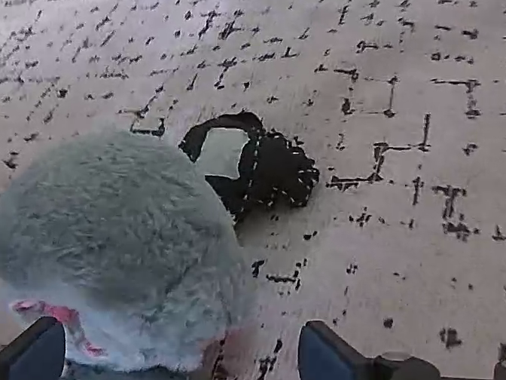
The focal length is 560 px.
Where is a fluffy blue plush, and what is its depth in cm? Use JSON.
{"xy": [111, 228], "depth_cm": 17.1}
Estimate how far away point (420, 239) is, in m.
0.204
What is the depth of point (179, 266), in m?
0.173
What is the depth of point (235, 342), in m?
0.205
